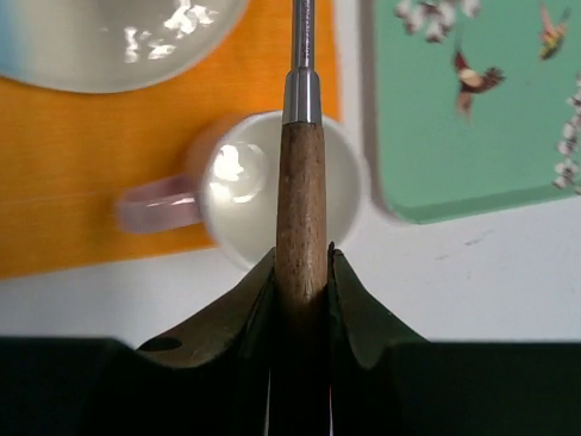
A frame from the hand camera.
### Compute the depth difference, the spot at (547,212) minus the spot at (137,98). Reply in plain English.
Looks like 6.4 inches.

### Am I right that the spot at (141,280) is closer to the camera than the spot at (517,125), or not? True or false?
True.

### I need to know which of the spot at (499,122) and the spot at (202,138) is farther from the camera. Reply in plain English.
My answer is the spot at (499,122).

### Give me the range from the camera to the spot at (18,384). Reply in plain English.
1.3 inches, roughly.

